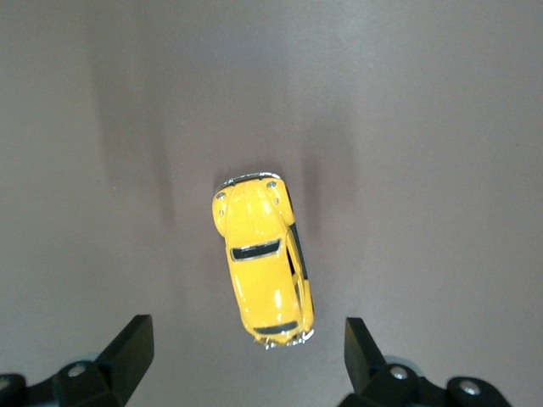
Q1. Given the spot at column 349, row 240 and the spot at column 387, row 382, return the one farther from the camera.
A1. The spot at column 349, row 240

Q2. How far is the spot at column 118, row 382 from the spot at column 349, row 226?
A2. 14.5 centimetres

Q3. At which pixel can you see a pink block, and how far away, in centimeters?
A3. Not visible

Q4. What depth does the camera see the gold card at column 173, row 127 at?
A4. Not found

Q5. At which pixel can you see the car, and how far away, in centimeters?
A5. column 261, row 266, 18.3 centimetres

